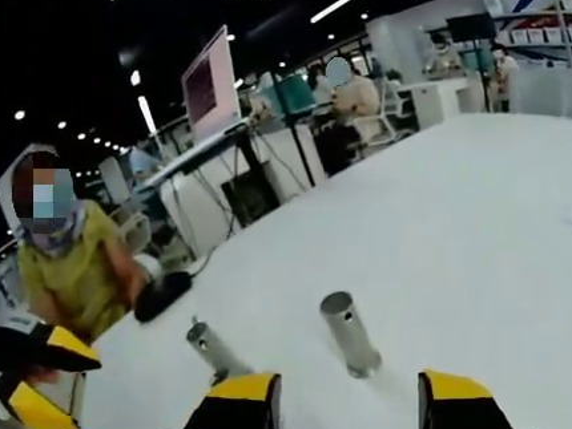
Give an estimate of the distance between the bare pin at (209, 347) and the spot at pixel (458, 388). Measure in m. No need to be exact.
They're about 0.16 meters apart.
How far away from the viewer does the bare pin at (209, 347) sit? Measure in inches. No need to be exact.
Somewhere near 7 inches.
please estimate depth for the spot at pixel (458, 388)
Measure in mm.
The depth is 68 millimeters.
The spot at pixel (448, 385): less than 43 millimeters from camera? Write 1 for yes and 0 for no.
0
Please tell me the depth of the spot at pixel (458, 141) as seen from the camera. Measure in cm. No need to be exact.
About 53 centimeters.
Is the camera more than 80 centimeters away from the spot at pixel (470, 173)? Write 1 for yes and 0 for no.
0
